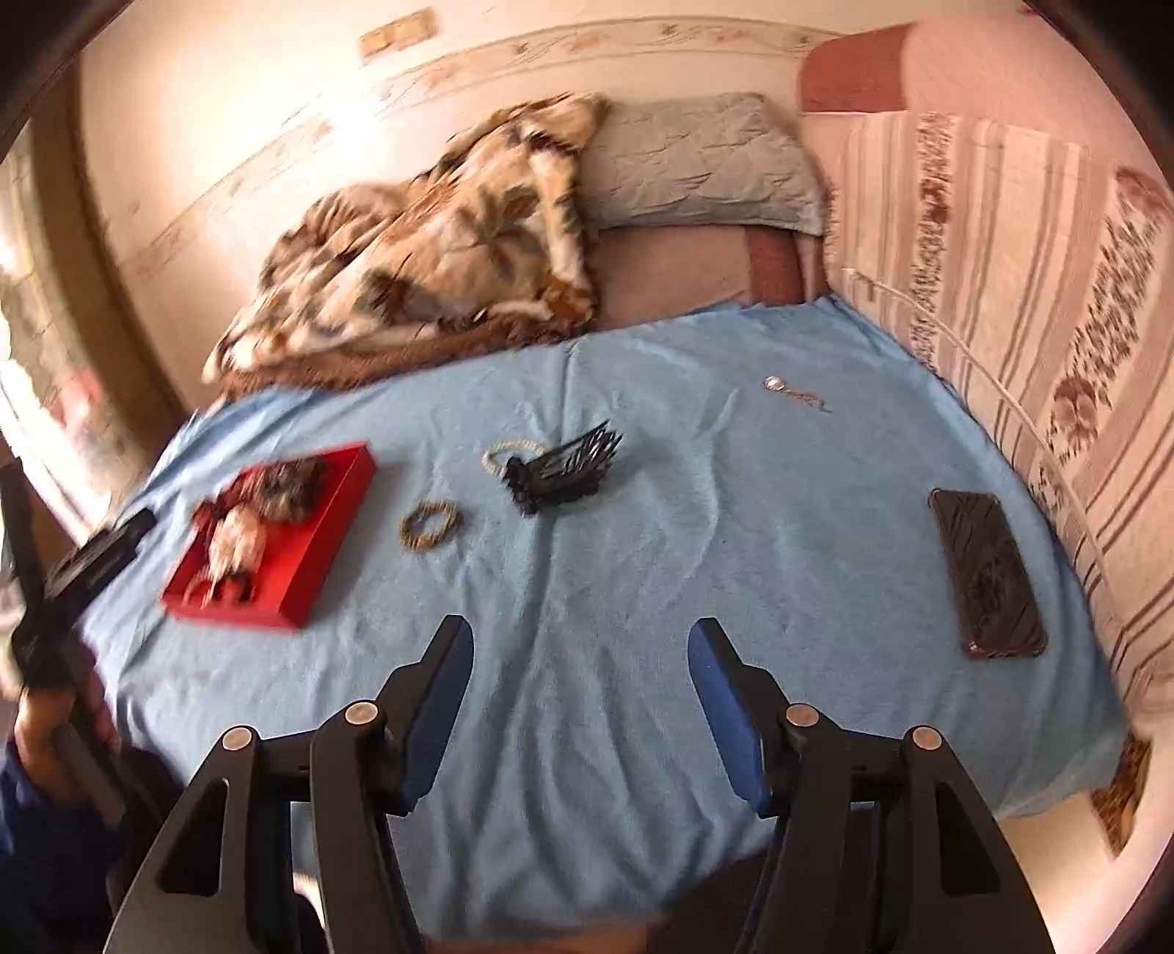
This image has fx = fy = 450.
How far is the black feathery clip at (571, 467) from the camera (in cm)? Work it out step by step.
Real size ≈ 9.5 cm
Endpoints: (510, 490), (615, 451)
Size in pixels = √((615 - 510)² + (490 - 451)²) = 112 px
Depth = focal length · real size / size in pixels = 450 · 9.5 / 112 = 38.2 cm
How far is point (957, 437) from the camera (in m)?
0.341
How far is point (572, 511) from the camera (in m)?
0.383
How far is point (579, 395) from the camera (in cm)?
51.7
